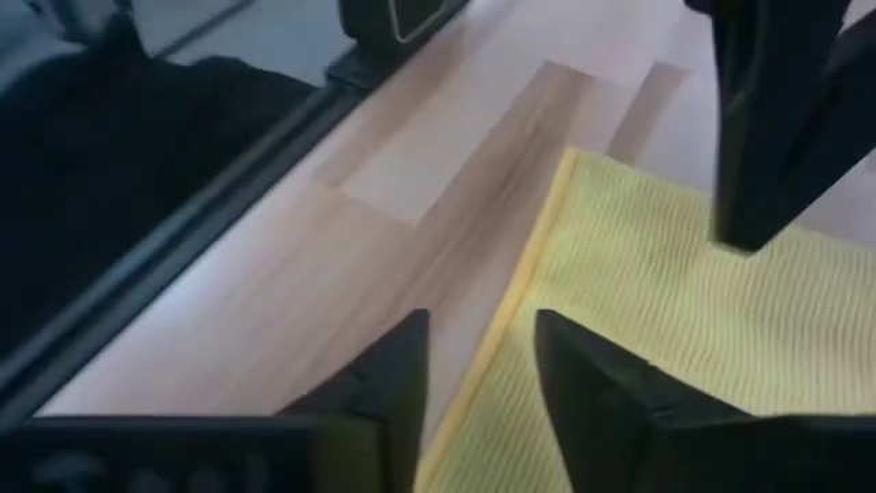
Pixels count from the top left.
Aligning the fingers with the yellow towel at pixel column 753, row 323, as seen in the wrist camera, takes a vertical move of 1cm down.
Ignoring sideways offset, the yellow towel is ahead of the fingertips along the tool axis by 2cm.
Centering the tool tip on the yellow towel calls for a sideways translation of 8cm to the right.
